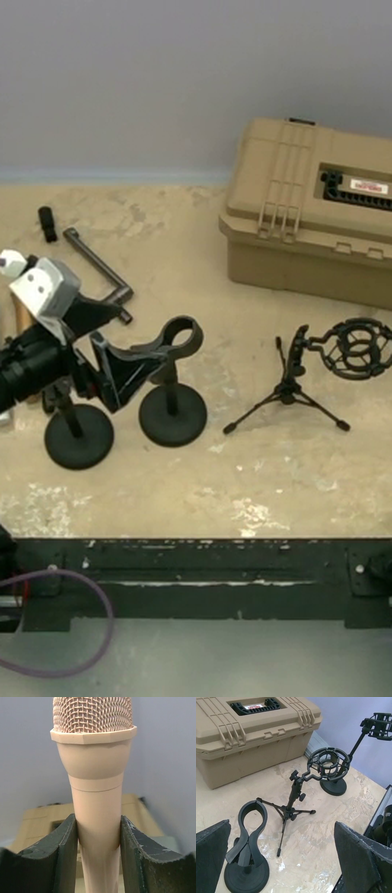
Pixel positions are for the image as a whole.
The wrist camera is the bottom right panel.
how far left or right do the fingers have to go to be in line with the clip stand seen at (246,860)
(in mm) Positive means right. -55
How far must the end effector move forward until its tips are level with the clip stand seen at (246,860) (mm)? 15
